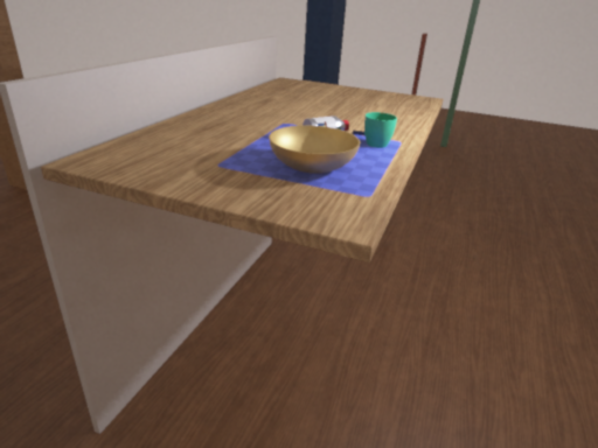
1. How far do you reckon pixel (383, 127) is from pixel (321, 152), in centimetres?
17.2
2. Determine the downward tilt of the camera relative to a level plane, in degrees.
29
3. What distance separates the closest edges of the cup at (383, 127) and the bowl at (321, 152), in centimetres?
10.5
